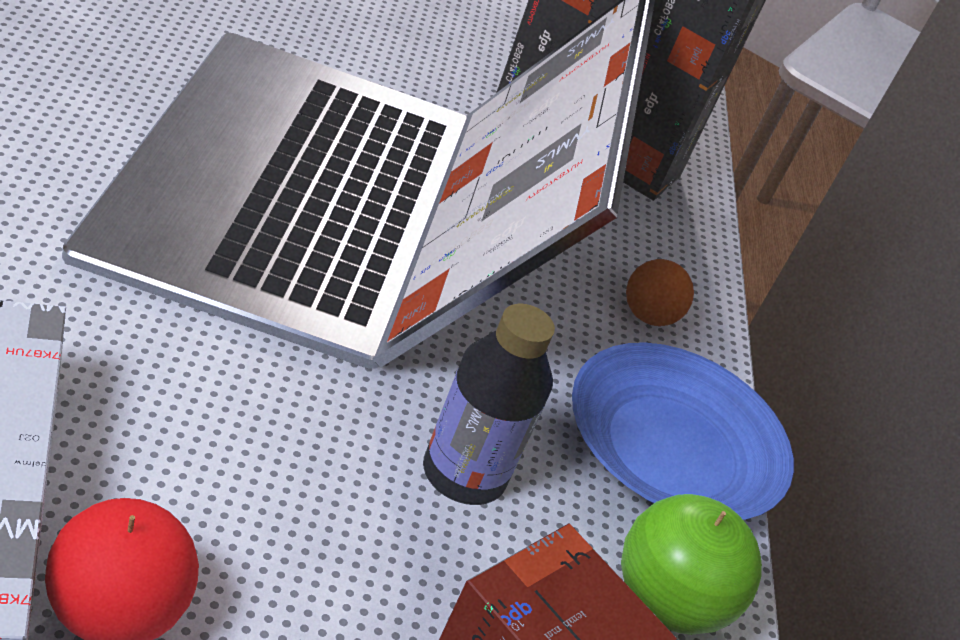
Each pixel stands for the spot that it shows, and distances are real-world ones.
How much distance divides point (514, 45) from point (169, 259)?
1.259 feet

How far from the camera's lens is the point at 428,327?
2.557 ft

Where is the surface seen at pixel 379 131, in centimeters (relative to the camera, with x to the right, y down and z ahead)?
(-7.9, -14.8, 99.1)

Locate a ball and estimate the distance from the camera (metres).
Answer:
(660,292), 0.897 metres

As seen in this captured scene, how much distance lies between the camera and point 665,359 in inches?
34.47

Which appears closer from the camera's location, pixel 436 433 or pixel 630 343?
pixel 436 433

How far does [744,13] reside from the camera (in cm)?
94.4

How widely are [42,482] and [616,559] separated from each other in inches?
13.18

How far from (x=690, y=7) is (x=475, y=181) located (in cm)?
22.1

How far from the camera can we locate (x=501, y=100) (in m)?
1.002

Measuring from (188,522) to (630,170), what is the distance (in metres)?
0.520

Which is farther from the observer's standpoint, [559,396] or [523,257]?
[559,396]

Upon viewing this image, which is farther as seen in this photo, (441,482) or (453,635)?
(441,482)

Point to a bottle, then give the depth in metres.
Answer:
[492,408], 0.700 metres

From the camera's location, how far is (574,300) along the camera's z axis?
0.927 metres

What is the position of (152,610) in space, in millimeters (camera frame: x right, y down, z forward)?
(-153, 135, 588)

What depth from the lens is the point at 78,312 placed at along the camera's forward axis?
777mm

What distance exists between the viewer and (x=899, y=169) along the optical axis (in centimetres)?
163.8

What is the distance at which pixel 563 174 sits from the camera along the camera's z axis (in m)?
0.787
